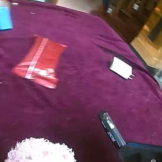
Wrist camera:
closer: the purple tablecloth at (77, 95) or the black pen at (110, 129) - The black pen.
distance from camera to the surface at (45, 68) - 0.340 m.
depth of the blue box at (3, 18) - 0.411 m.
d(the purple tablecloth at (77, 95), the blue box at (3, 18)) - 0.278 m.
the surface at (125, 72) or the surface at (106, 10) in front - The surface at (125, 72).
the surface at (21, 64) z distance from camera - 0.327 m.
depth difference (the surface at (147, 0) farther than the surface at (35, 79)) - 2.900 m.
